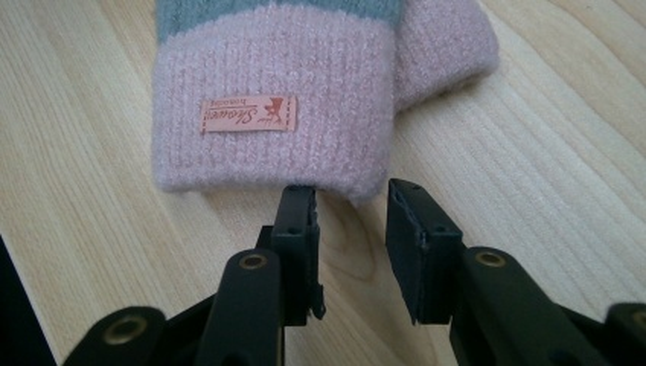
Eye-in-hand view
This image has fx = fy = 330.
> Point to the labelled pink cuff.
275,115
